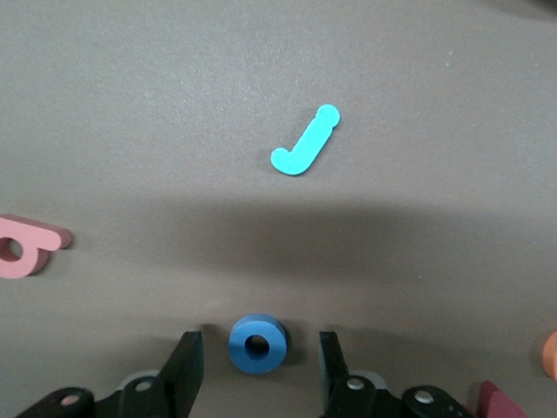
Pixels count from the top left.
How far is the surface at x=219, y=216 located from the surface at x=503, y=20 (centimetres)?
Close to 14 cm.
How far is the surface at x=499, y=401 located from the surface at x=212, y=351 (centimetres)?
Close to 13 cm.
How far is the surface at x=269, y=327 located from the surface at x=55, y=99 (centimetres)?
Close to 13 cm.
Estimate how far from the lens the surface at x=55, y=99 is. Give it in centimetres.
The camera is 15 cm from the surface at x=55, y=99.
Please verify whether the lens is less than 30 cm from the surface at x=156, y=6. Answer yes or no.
Yes
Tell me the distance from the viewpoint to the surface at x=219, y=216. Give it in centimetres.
The depth is 16 cm.
